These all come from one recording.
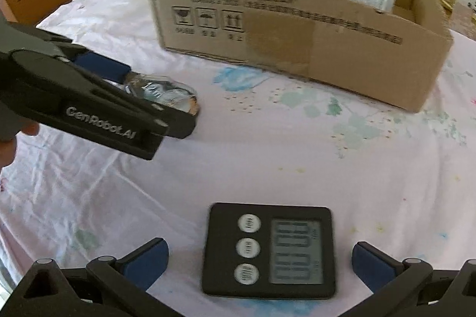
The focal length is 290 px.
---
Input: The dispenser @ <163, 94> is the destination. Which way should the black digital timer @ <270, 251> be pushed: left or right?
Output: left
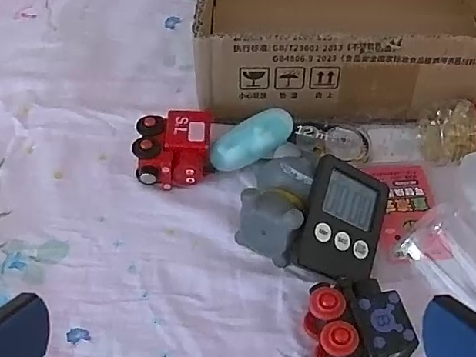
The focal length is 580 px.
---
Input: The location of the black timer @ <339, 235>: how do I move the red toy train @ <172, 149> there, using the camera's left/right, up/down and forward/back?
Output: right by 9.9 cm, down by 5.0 cm, back by 4.4 cm
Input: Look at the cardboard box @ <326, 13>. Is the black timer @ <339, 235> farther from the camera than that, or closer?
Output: closer
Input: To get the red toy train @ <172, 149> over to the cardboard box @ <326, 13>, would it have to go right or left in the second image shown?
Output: right
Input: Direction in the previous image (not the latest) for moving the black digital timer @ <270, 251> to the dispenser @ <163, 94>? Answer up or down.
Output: up
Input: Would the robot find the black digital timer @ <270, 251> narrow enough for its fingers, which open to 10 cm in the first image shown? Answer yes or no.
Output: yes
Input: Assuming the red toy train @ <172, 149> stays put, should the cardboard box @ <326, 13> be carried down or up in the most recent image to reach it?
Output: down
